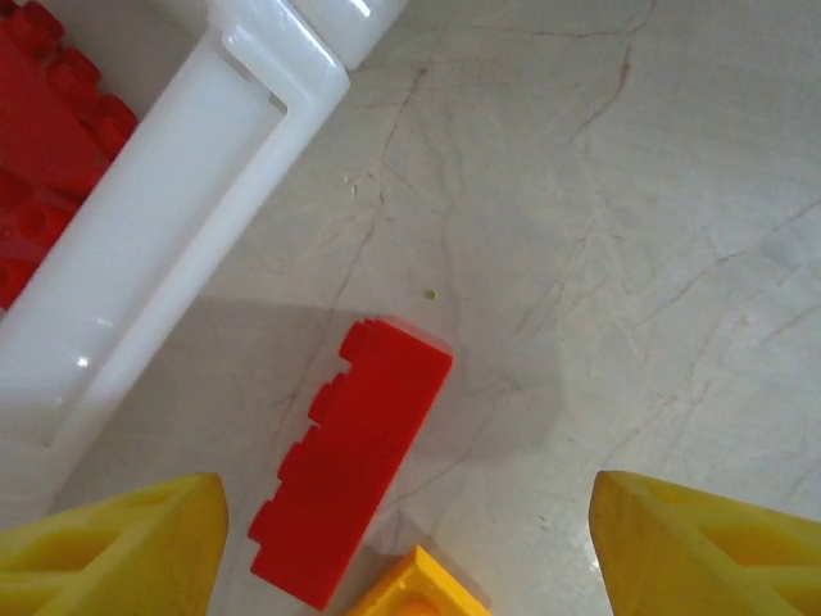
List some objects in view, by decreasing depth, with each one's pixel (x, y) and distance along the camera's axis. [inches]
red toy brick: [334, 481]; 4.3 in
red toy brick: [58, 131]; 4.3 in
white plastic bin: [228, 94]; 3.6 in

